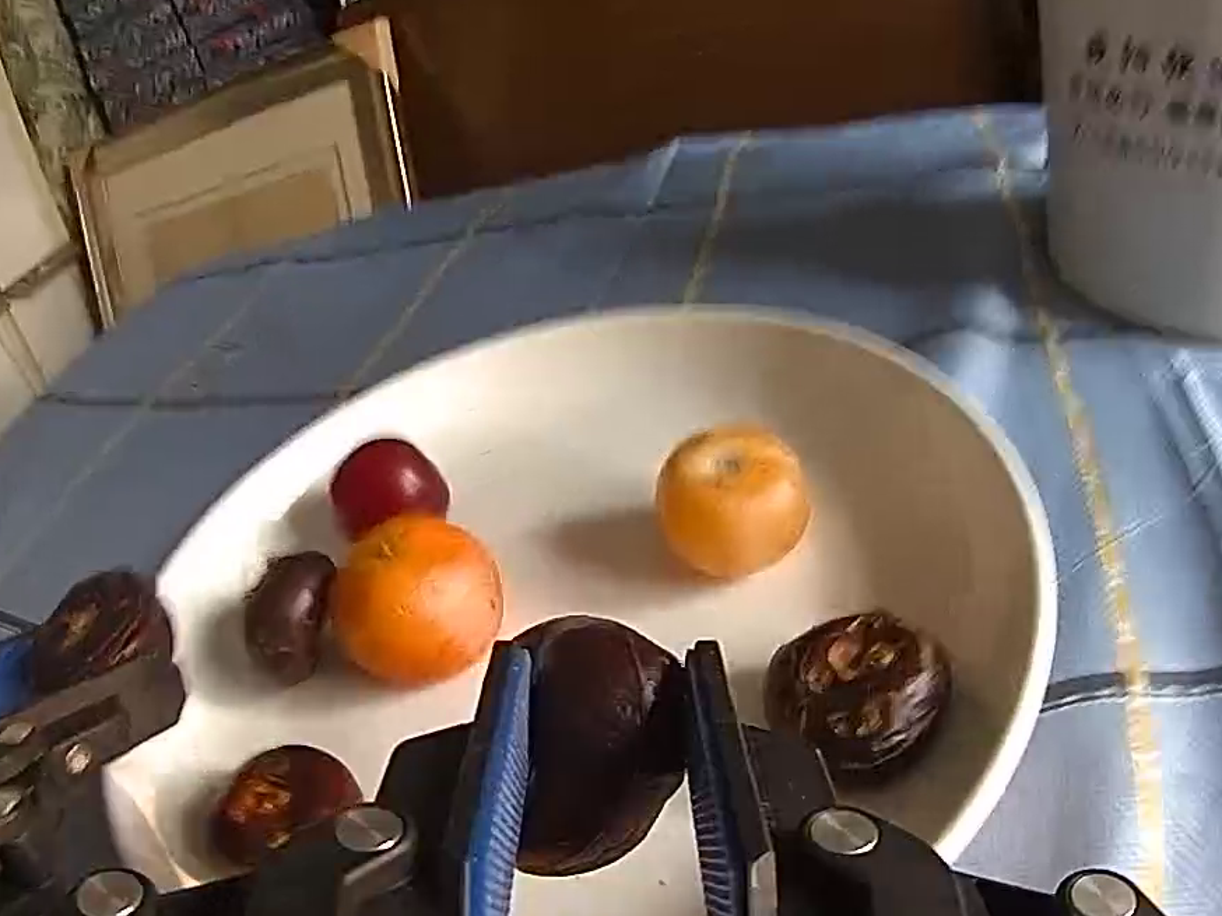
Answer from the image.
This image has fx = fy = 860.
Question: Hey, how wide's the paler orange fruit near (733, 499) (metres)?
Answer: 0.041 metres

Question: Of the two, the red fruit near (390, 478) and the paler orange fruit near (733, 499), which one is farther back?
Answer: the red fruit

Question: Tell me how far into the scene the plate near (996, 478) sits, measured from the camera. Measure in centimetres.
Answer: 20.4 centimetres

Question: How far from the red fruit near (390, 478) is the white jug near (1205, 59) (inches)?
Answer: 12.0 inches

